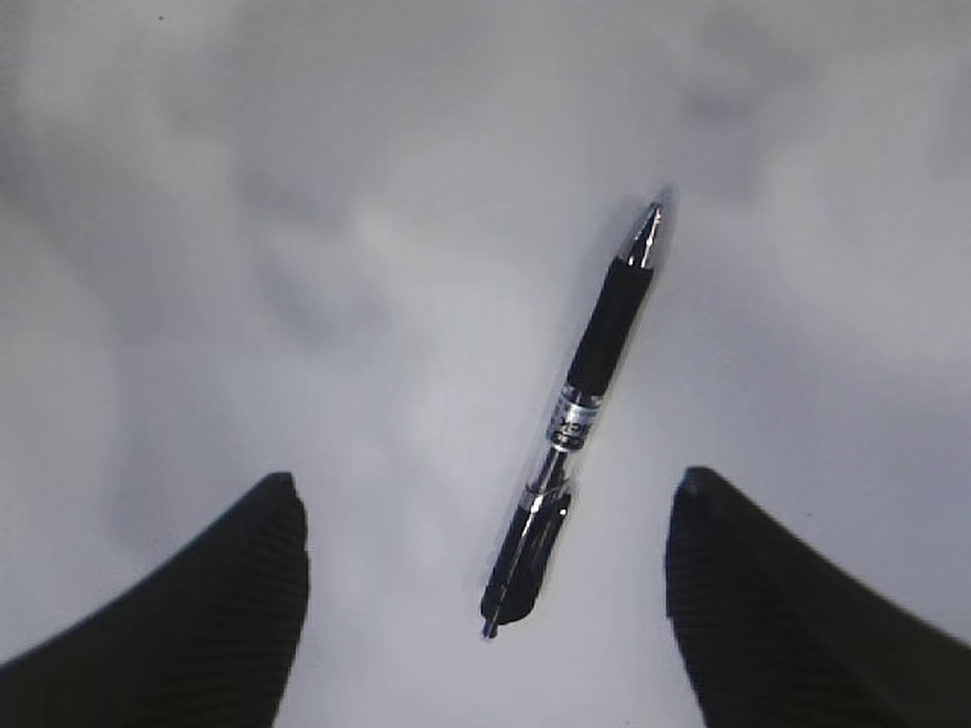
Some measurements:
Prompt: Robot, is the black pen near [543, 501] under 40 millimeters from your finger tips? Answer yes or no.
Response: no

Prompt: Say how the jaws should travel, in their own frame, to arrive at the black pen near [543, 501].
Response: right: 20 millimeters / down: 61 millimeters / forward: 78 millimeters

